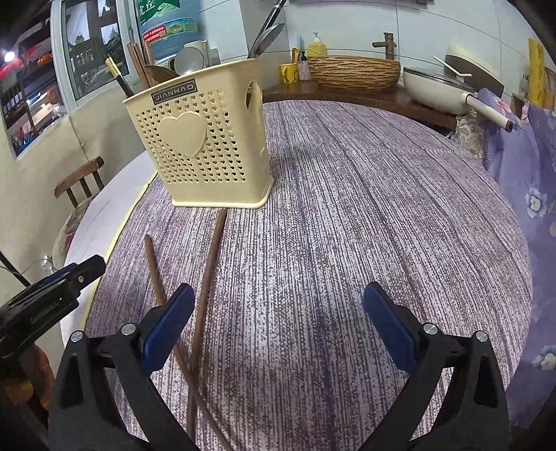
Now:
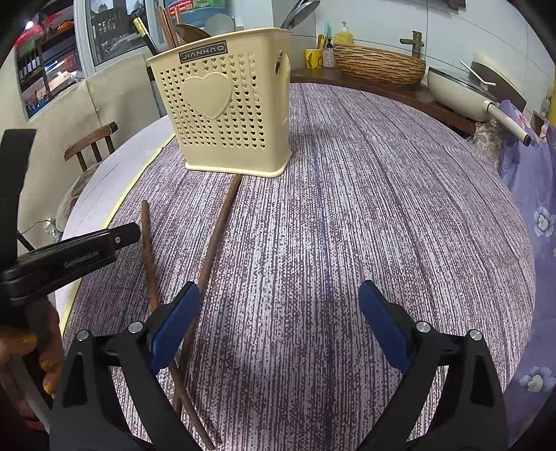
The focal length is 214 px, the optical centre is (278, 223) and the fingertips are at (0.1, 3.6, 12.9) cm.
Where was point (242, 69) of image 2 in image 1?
[214, 106]
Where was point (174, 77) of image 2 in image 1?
[150, 118]
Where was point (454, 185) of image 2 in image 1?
[438, 189]
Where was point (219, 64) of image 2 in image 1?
[190, 103]
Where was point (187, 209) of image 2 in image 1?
[178, 248]
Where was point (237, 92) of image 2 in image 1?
[212, 129]
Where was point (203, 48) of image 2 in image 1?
[173, 88]
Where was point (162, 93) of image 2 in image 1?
[140, 134]
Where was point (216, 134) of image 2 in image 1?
[197, 171]
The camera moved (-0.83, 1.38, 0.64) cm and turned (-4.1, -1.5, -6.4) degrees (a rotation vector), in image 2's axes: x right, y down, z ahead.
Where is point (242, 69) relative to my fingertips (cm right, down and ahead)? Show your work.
Same point in image 1: (214, 106)
Lens distortion: too large to triangulate
Depth: about 14.2 cm
Right of the camera: about -3.0 cm
Down from the camera: about -12.9 cm
Offset = (right, down, depth) - fingertips = (-3.0, -12.9, 14.2) - (0.1, 3.6, 12.9) = (-3.1, -16.5, 1.3) cm
Between the fingers? no
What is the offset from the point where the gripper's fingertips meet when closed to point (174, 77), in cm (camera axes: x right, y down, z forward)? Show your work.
Same point in image 1: (150, 118)
Lens distortion: too large to triangulate
Depth: about 15.5 cm
Right of the camera: about -10.3 cm
Down from the camera: about -14.5 cm
Offset = (right, down, depth) - fingertips = (-10.3, -14.5, 15.5) - (0.1, 3.6, 12.9) = (-10.4, -18.1, 2.6) cm
Between the fingers? no
